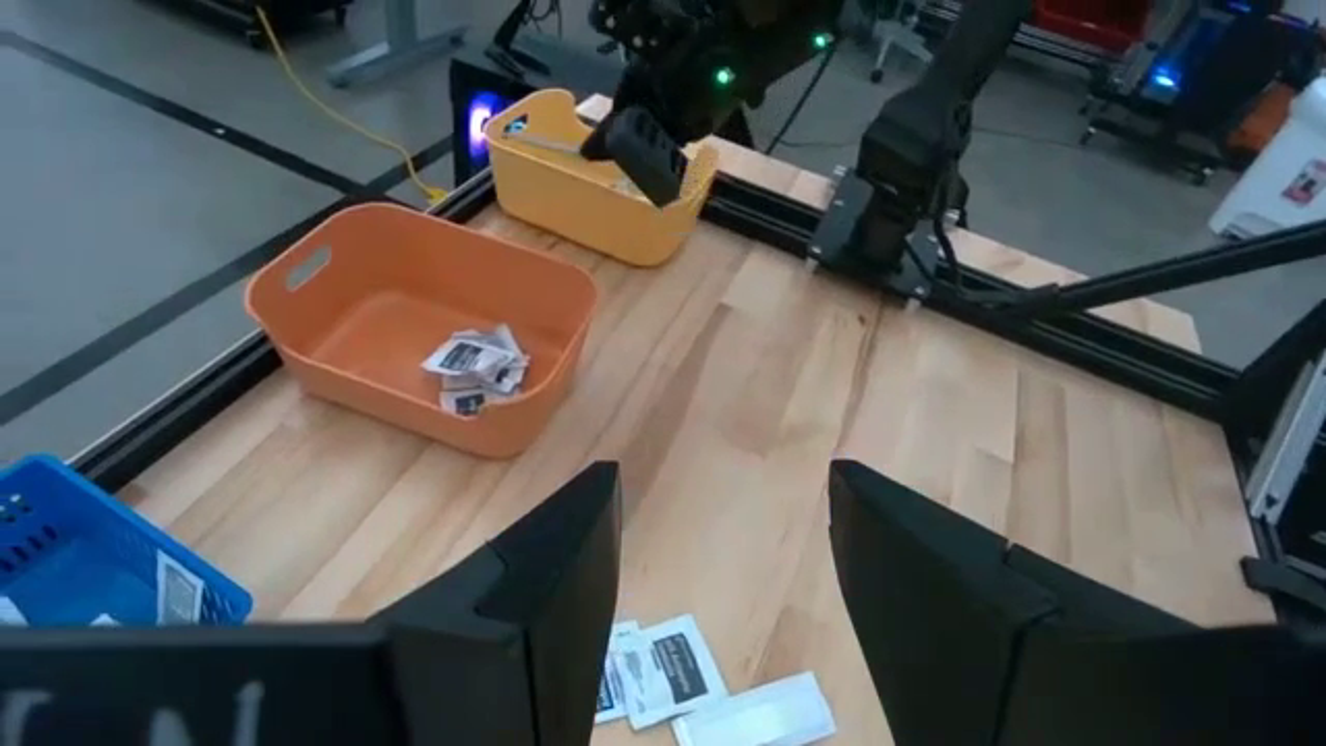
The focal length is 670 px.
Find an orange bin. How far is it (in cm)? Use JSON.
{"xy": [394, 278], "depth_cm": 52.3}
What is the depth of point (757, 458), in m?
0.49
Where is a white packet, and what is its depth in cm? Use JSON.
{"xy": [674, 684], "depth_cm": 37.1}
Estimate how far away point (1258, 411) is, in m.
0.60
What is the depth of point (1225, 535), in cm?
52.9
